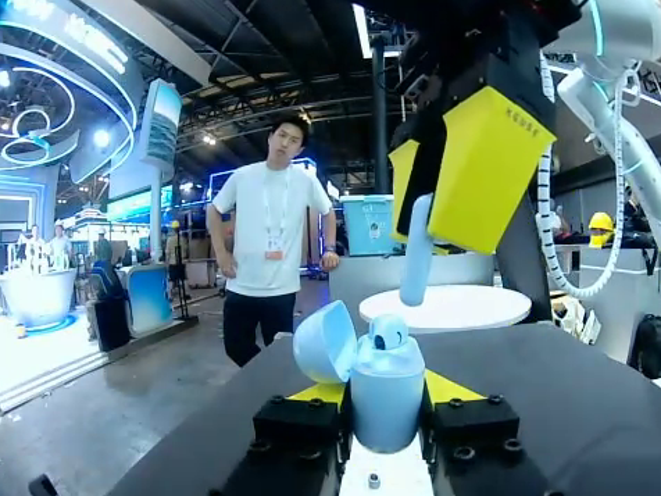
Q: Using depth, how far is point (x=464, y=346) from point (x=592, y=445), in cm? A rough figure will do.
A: roughly 36 cm
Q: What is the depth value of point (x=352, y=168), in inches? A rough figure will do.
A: roughly 245 in
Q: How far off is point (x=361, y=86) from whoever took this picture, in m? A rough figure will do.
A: roughly 5.43 m
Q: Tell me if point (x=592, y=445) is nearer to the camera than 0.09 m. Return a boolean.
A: false
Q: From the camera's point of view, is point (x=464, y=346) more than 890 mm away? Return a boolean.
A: false
